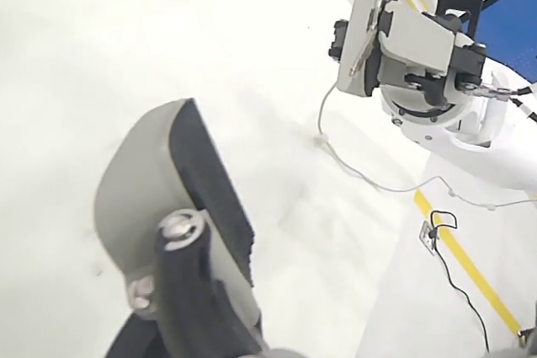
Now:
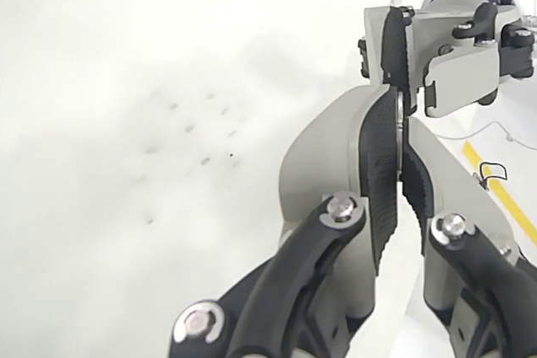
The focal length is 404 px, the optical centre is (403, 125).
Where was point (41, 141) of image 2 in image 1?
out of view
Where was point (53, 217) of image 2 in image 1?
out of view
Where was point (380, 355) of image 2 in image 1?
out of view
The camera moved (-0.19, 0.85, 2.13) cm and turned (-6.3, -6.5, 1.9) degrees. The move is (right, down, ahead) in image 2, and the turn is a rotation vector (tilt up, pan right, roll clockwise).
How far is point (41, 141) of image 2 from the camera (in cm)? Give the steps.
Match in image 1: out of view, so can't triangulate
Estimated depth ≈ 20.6 cm
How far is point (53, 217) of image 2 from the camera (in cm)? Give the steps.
Match in image 1: out of view, so can't triangulate
Estimated depth ≈ 19.8 cm
